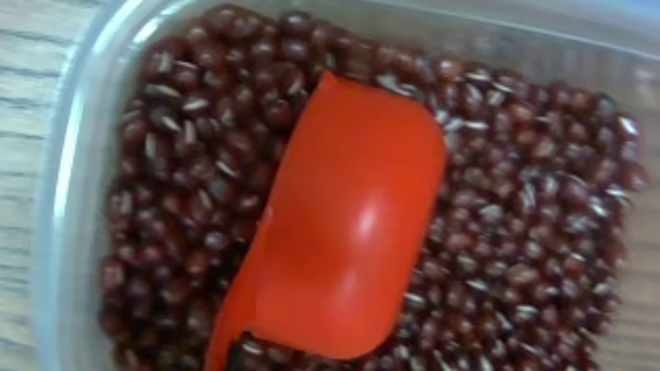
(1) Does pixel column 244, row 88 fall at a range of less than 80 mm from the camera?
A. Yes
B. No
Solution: B.
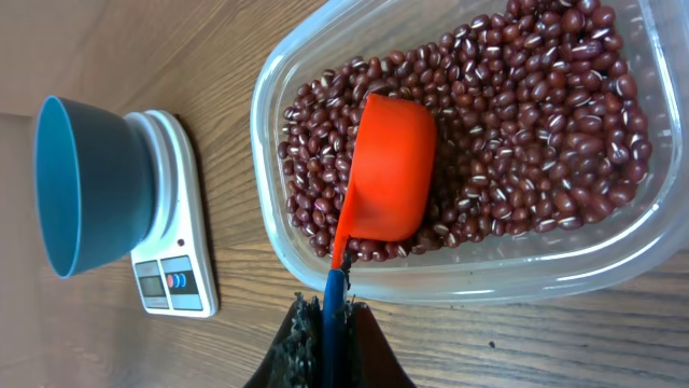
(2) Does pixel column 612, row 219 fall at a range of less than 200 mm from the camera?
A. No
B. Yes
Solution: B.
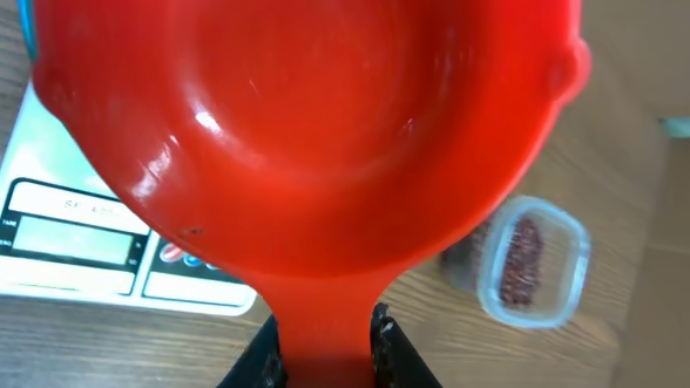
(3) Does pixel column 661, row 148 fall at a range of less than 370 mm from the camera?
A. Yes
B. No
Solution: B.
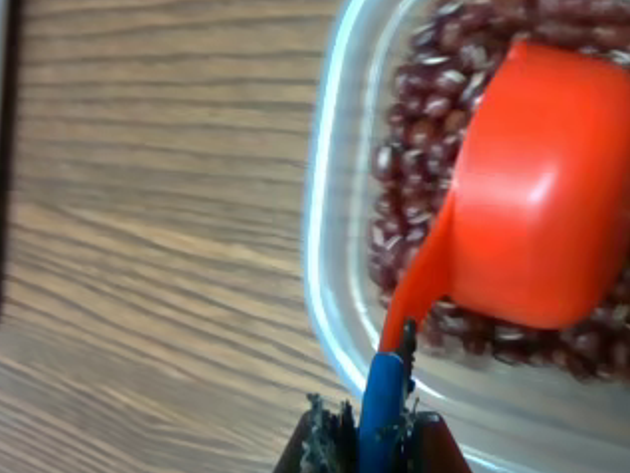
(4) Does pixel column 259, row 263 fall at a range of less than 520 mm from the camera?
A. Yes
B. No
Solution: A.
